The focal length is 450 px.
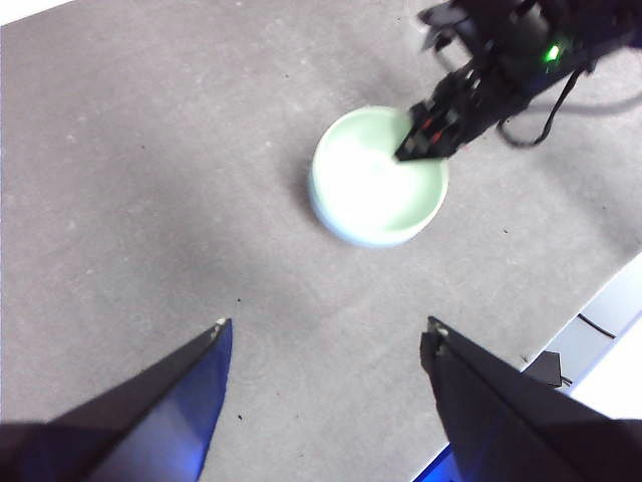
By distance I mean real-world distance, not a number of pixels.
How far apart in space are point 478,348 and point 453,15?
0.361 m

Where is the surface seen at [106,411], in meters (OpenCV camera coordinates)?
(-0.039, 0.030, 0.081)

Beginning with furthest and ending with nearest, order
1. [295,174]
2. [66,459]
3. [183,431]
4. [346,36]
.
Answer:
[346,36] > [295,174] > [183,431] > [66,459]

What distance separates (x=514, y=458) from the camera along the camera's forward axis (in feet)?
0.271

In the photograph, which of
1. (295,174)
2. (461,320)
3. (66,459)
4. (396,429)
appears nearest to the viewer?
(66,459)

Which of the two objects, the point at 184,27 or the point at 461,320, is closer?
the point at 461,320

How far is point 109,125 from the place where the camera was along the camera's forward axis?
0.600 m

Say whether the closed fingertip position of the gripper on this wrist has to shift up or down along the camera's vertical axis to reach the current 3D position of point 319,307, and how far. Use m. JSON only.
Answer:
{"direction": "down", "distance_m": 0.047}

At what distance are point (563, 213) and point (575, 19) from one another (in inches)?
13.27

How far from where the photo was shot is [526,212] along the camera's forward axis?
621 mm

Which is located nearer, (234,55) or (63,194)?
(63,194)

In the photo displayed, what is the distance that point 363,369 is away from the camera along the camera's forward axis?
500 millimetres

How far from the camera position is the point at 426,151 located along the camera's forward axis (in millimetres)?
475

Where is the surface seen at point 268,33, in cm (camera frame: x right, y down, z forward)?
(-9.3, -32.4, 71.2)

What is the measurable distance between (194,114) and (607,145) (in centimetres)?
61.2

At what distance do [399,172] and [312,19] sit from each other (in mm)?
378

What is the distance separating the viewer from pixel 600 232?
62.1 cm

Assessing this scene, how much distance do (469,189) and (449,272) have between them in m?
0.134

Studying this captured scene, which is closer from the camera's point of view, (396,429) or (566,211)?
(396,429)

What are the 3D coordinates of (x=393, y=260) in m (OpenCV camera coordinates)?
(0.081, 0.024, 0.564)

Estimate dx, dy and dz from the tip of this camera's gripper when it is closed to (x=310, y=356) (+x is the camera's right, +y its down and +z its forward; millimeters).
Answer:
(-21, 97, 376)

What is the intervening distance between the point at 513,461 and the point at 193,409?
66 mm

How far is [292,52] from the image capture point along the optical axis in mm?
701

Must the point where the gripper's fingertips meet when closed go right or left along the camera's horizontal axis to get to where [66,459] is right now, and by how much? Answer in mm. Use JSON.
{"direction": "left", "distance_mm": 36}

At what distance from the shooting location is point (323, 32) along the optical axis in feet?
2.392

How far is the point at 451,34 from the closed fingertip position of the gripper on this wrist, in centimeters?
37.2

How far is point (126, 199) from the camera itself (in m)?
0.557
